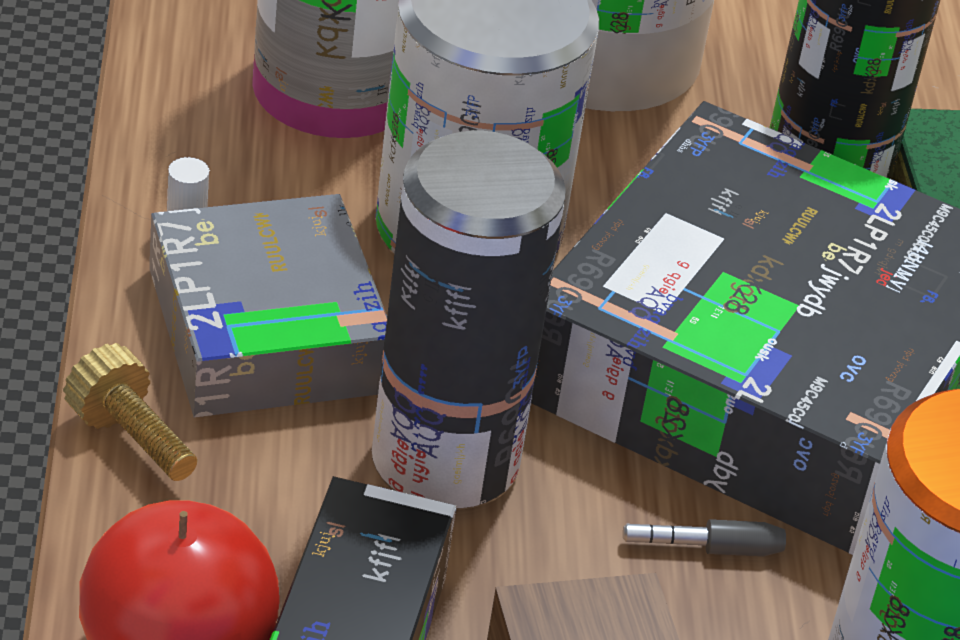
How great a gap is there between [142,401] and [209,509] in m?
0.095

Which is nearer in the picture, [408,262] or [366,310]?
[408,262]

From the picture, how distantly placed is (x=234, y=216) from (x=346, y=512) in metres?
0.163

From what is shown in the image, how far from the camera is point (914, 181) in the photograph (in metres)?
1.074

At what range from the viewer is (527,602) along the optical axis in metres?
0.862

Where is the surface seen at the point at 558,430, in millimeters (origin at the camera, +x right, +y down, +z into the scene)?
(29, 40, 981)

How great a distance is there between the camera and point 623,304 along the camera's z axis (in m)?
0.965

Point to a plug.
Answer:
[715,536]

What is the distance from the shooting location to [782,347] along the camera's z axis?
0.957 m

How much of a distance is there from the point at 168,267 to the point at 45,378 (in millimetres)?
1048

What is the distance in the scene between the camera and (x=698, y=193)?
1.016 metres

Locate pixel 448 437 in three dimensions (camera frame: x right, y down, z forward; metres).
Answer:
(-0.011, 0.040, 0.916)

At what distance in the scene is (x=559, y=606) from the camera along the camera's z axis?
33.95 inches

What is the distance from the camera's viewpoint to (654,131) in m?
1.119

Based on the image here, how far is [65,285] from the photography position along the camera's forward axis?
208.4 cm

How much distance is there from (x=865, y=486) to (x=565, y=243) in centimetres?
18.7

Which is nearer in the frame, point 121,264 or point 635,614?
point 635,614

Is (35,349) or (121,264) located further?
(35,349)
